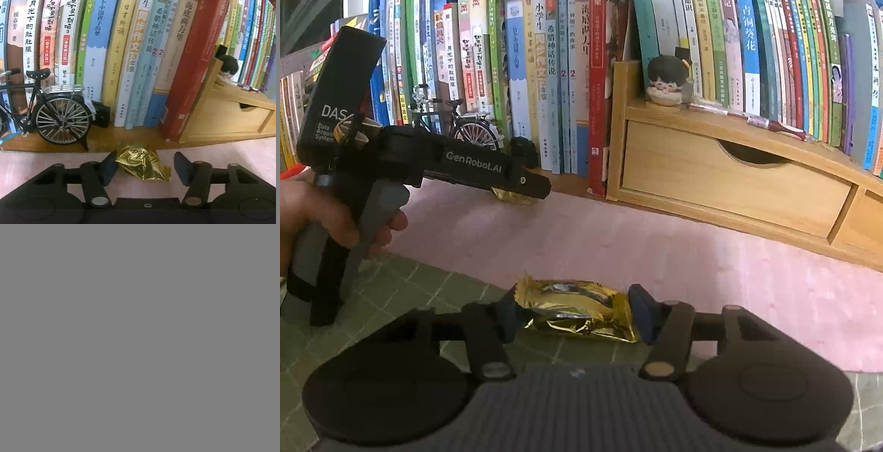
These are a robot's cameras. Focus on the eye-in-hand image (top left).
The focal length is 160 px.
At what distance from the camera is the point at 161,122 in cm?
23.6

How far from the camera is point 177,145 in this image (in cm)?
22.0

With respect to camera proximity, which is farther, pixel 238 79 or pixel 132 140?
pixel 238 79

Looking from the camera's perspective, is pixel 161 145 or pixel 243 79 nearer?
pixel 161 145

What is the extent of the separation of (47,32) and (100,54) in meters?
0.069

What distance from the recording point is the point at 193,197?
5.8 cm

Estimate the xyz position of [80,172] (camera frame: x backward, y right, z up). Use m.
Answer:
(-0.083, -0.033, -0.034)

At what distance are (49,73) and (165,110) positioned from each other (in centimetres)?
15.8

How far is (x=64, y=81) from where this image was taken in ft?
0.530

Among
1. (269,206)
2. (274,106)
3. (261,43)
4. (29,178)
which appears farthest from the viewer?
(274,106)

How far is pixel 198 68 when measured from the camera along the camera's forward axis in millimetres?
170

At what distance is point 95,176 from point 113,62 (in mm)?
142

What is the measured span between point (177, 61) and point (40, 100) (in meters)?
0.163

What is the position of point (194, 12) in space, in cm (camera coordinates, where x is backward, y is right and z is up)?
(-15.5, 6.3, 11.7)

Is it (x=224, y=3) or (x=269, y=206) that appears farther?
(x=224, y=3)

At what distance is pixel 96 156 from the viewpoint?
0.168 metres

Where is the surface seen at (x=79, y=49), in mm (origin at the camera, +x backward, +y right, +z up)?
(-156, -63, 67)

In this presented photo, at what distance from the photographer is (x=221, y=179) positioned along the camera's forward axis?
2.94 inches

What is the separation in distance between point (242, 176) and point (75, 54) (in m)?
0.180

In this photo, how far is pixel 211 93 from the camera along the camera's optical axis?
195 mm

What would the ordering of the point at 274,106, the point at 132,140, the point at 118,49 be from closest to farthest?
the point at 118,49, the point at 132,140, the point at 274,106

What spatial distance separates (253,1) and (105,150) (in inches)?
13.75

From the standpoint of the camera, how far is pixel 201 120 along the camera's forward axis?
0.720 ft
